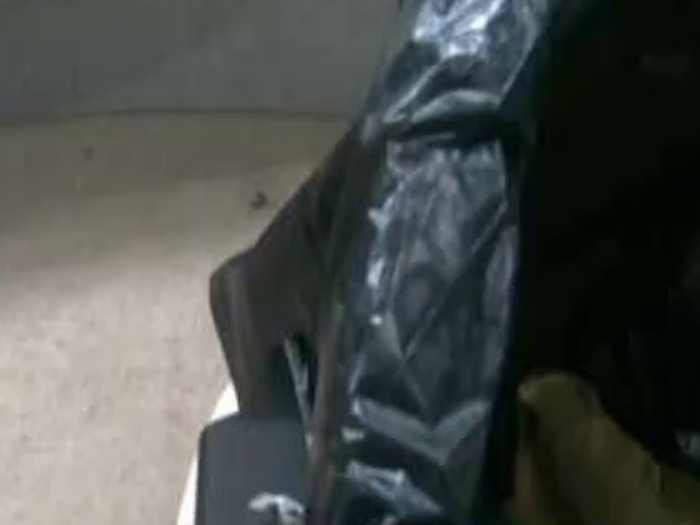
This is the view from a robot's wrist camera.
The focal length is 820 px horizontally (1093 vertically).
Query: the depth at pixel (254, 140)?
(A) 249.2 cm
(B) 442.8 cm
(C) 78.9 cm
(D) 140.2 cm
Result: (C)
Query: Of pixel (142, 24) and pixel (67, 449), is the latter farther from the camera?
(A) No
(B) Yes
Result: (A)
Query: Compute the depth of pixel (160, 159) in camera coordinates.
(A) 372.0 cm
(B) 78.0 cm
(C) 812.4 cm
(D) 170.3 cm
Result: (B)
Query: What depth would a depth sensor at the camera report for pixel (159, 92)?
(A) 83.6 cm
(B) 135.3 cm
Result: (A)
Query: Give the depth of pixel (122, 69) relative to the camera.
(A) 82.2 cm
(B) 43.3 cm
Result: (A)
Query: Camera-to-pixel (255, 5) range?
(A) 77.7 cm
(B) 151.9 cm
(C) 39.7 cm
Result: (A)
